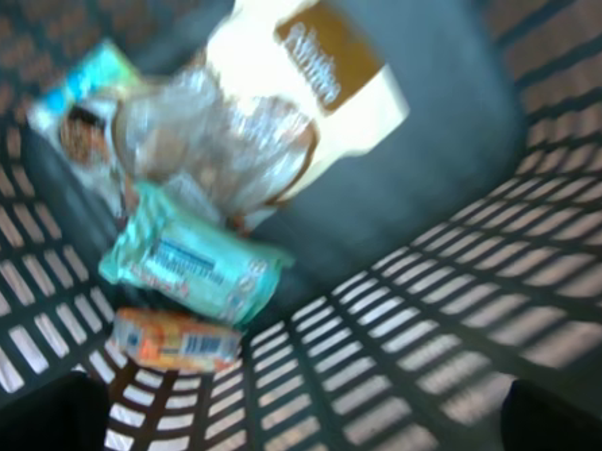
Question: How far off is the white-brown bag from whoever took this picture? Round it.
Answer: 31 cm

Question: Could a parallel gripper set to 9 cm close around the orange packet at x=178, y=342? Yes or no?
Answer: Yes

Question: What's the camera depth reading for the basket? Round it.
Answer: 29 cm

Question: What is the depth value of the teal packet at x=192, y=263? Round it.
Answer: 31 cm

